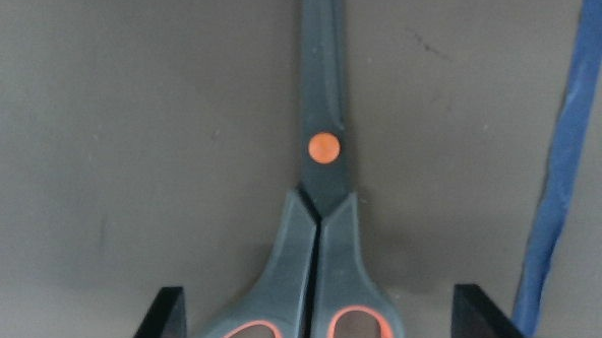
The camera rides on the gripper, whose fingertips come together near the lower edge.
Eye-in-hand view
Would you say the scissors is less than 4cm from the gripper's fingertips?
Yes.
